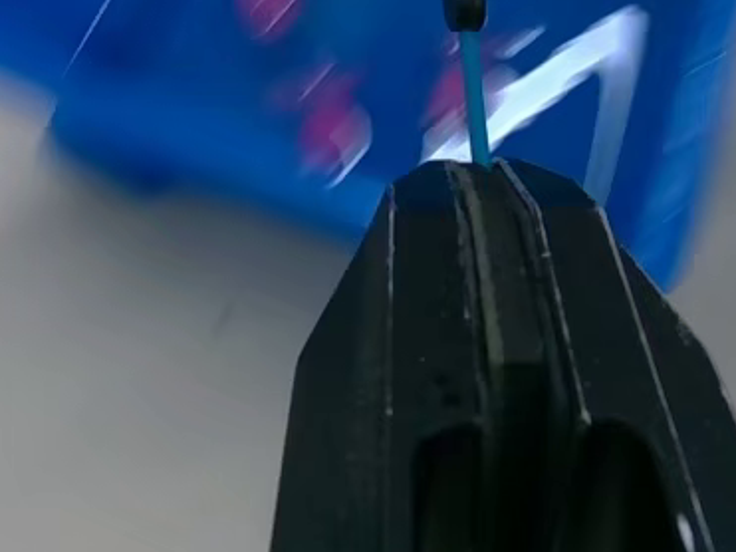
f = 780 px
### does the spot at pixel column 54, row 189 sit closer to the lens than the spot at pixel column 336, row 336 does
No

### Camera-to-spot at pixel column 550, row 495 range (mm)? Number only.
63

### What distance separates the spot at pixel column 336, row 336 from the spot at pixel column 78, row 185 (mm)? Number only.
233

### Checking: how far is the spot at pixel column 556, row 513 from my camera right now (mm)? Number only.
63

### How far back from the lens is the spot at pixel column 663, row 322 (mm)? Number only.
64

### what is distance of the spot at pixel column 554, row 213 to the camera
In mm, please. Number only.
72

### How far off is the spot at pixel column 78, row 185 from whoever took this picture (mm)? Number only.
275

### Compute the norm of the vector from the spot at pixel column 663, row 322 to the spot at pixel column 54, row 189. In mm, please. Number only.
254

